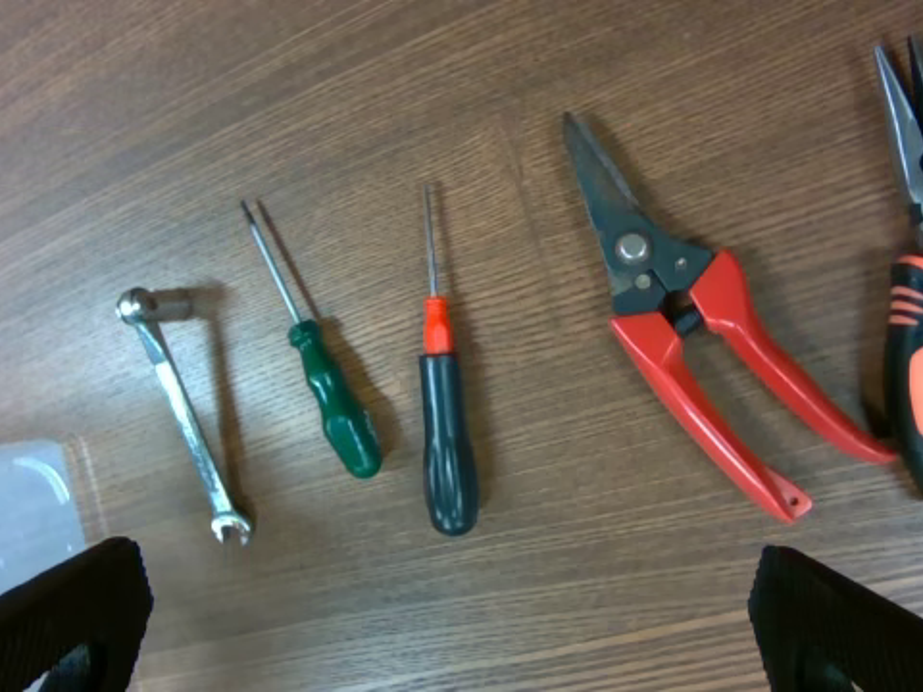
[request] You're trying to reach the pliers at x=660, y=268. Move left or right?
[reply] right
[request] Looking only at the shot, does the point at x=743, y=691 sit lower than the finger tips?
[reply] yes
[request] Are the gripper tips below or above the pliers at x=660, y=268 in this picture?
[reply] below
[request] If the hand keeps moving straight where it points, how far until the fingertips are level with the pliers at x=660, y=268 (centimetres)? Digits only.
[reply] 15.4
